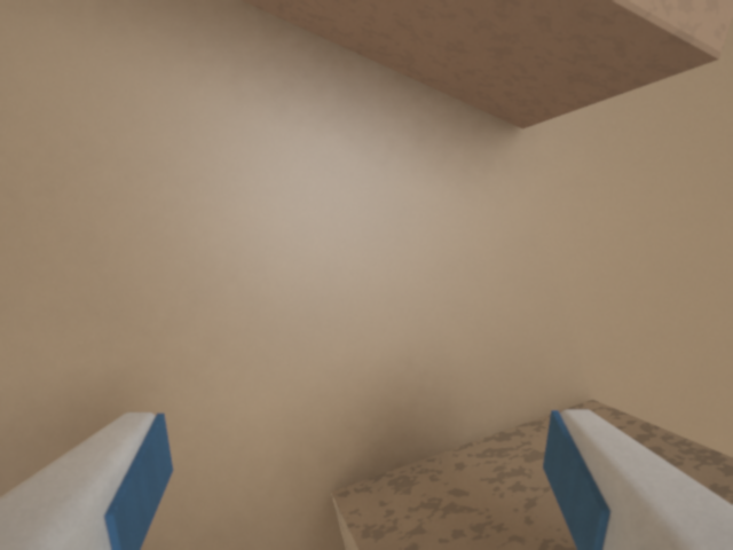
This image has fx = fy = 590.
- closer to camera (the surface at (65, 377) vs the surface at (565, 345)): The surface at (65, 377)
- measured depth of the surface at (196, 191): 15 cm
- the surface at (565, 20) camera distance: 11 cm
- the surface at (348, 9)-the surface at (726, 439) closer to camera: The surface at (348, 9)
- d(the surface at (565, 20), the surface at (726, 439)): 16 cm
- range to the surface at (288, 347): 16 cm
